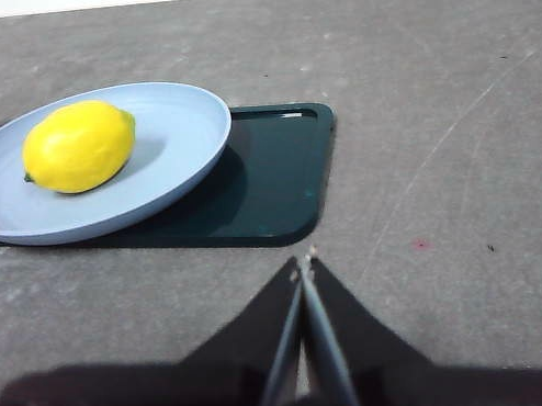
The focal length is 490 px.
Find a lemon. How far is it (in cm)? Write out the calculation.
Location: (80, 145)
Edges: (78, 102), (78, 191)
Size in the image = 191 - 102 = 89 px
Physical size: about 6.3 cm
Depth = focal length * physical size / size in the image = 490 * 6.3 / 89 = 34.7 cm
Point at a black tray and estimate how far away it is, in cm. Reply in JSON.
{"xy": [261, 196], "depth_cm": 33.2}
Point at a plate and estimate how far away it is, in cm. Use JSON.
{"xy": [182, 121], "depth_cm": 40.8}
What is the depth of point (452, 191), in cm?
31.8
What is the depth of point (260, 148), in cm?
38.2
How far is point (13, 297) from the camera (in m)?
0.292
